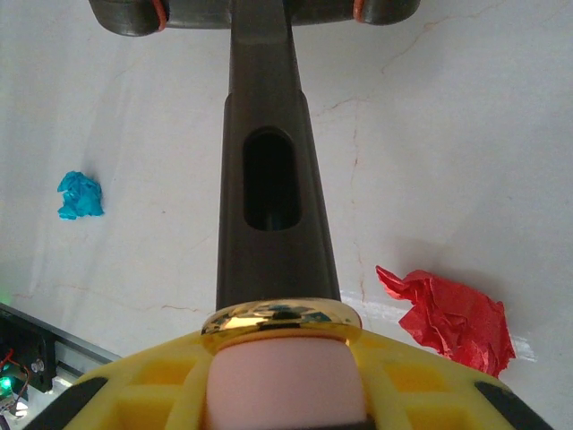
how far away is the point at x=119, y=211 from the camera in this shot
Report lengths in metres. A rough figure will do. 0.30 m
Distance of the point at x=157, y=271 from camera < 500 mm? yes
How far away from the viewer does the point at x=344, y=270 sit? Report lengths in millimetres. 212 mm
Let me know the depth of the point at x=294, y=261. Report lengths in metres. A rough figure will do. 0.07 m
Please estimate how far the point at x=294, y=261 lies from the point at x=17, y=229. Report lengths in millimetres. 429 mm
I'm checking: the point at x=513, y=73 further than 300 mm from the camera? no
